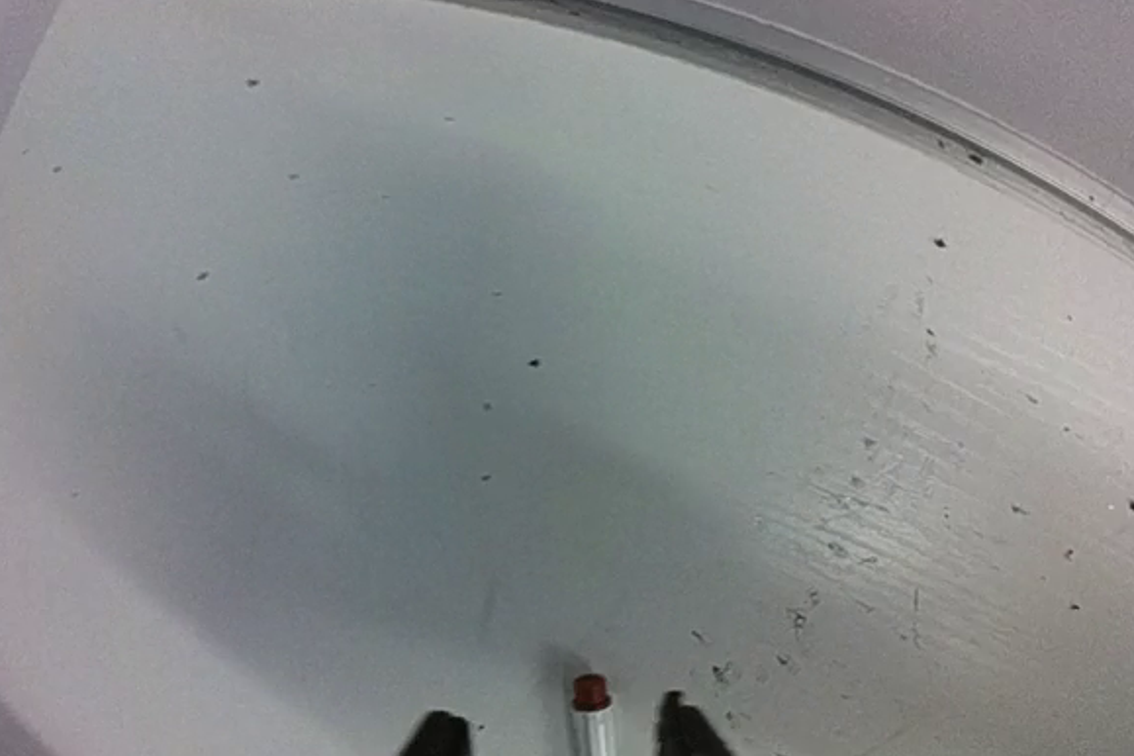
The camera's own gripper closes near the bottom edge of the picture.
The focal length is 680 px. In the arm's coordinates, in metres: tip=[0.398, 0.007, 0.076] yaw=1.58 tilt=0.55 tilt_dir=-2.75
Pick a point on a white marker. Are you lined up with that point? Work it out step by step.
White marker: pixel (594, 704)
Going straight down, the gripper lands at: (638, 602)
Offset right in the picture ≈ -0.012 m
Offset up in the picture ≈ -0.030 m
Picture right, in the arm's axes = (cos(yaw), sin(yaw)) = (cos(1.58), sin(1.58)) = (-0.009, 1.000)
Picture up, in the arm's axes = (-sin(yaw), cos(yaw)) = (-1.000, -0.009)
Move = offset right · picture right + offset up · picture up = -0.012 · (-0.009, 1.000) + (-0.030) · (-1.000, -0.009) = (0.030, -0.012) m
Target = tip + move = (0.398, 0.007) + (0.030, -0.012) = (0.428, -0.005) m
Distance to move = √(0.030² + (-0.012)²) = 0.032 m
Lined up (within 0.02 m)? 0.032 ≥ 0.02, so no
